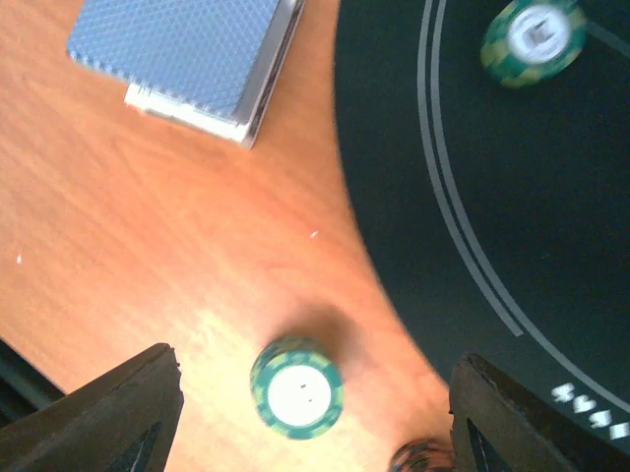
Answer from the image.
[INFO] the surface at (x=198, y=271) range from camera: 20.6 cm
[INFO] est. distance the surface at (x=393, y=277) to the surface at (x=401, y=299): 1.2 cm
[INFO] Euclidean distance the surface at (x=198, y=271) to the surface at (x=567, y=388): 19.9 cm
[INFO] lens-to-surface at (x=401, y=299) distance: 19.8 cm
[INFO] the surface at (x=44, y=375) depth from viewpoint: 21.2 cm
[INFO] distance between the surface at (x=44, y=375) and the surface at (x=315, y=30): 24.0 cm
